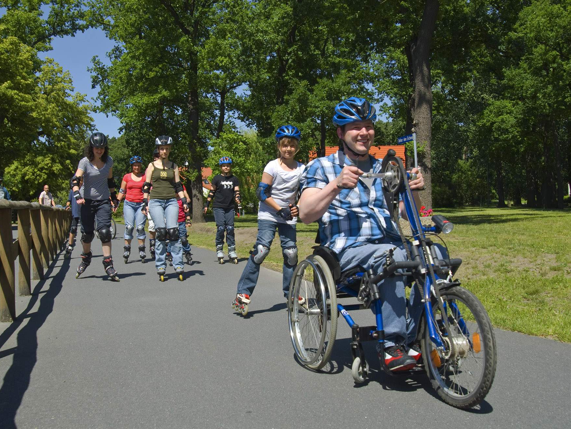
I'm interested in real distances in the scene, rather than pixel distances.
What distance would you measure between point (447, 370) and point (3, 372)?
3102 mm

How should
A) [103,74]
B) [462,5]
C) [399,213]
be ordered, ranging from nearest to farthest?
[399,213] → [462,5] → [103,74]

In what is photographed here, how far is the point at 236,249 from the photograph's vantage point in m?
15.3

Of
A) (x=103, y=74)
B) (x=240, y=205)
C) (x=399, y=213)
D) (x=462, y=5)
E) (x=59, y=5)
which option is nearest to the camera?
(x=399, y=213)

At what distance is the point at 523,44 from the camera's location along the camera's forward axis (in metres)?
20.5

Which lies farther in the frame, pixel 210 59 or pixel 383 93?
pixel 383 93

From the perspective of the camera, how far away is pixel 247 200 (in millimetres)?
50357

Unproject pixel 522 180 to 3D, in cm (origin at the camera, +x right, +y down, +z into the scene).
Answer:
(2976, -428, 7359)

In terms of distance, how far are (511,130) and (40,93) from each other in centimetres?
3269

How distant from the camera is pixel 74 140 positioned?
48516mm

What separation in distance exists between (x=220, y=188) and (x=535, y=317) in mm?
7441

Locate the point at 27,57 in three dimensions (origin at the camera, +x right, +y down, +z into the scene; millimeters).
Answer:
(-15346, -9301, 34304)

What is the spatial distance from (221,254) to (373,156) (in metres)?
7.60

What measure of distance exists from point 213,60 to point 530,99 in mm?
19956

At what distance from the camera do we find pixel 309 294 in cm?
439

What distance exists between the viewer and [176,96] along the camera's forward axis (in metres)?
29.1

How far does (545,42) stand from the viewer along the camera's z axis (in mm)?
35494

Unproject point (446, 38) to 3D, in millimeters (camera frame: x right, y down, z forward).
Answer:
(5262, -5751, 19156)

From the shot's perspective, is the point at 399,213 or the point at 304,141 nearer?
the point at 399,213

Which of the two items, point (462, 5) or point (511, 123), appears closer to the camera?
point (462, 5)

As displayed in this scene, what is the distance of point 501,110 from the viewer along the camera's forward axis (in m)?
38.4

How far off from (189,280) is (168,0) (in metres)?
22.0

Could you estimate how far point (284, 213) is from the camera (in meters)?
5.43
